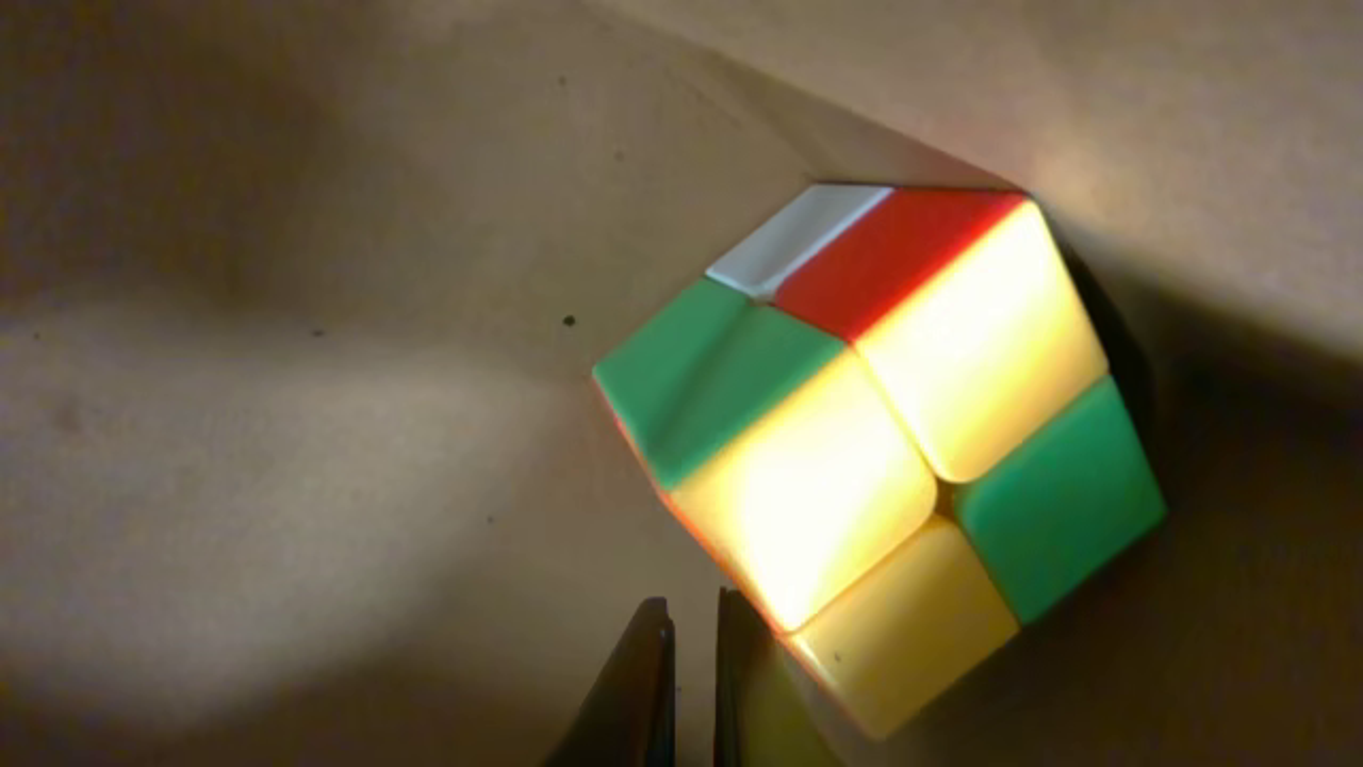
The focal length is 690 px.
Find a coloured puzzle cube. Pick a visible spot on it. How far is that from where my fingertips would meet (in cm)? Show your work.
Where the fingertips would meet: at (673, 635), depth ≈ 9.5 cm
Coloured puzzle cube: at (863, 397), depth ≈ 9.1 cm
Forward = object depth - fingertip depth = 9.1 - 9.5 = -0.4 cm
Right of the fingertips ≈ 2.5 cm
Down from the fingertips ≈ -3.3 cm
Straight-line distance = sqrt(forward^2 + right^2 + down^2) = sqrt((-0.4)^2 + 2.5^2 + (-3.3)^2) = 4.2 cm
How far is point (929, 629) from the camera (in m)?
0.11
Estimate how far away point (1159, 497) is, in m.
0.11
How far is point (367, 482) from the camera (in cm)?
11.4
